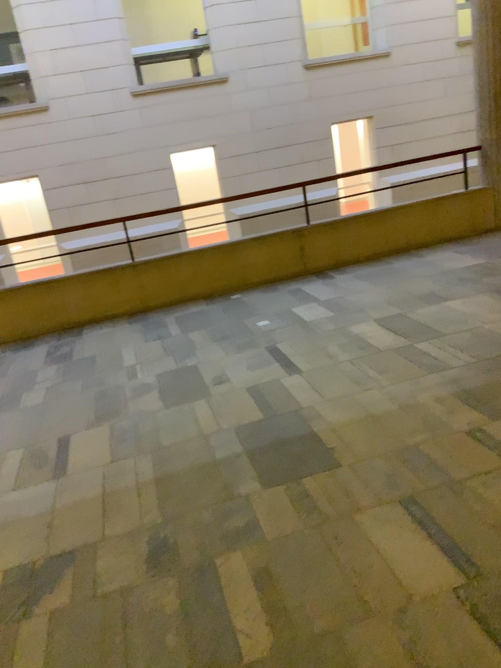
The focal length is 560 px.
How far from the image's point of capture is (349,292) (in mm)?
4922

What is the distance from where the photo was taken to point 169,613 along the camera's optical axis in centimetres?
178

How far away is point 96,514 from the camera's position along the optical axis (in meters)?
2.36

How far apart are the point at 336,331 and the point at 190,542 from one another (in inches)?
86.7

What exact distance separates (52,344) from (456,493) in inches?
150

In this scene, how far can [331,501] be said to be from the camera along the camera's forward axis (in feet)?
7.17

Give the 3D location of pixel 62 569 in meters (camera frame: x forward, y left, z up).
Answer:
(2.07, 0.70, -0.90)

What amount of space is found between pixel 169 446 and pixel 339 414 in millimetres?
878

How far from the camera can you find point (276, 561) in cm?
193

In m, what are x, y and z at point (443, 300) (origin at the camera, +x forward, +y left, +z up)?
(4.25, -1.49, 0.20)

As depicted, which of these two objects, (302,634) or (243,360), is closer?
(302,634)

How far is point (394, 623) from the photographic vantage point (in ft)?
5.27

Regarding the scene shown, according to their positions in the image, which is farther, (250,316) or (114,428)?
(250,316)

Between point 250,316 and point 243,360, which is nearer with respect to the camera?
point 243,360

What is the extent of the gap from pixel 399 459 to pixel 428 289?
2510 millimetres

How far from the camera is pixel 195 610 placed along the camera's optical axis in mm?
1774

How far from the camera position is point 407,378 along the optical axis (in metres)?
3.08

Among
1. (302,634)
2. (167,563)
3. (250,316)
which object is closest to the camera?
(302,634)

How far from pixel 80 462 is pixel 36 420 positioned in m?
0.75

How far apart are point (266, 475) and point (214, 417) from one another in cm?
69

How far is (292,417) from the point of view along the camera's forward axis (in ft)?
9.51

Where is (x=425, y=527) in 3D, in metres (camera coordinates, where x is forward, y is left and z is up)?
(1.96, -0.62, -0.70)

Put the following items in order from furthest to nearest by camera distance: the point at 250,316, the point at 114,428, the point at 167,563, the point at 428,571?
the point at 250,316
the point at 114,428
the point at 167,563
the point at 428,571
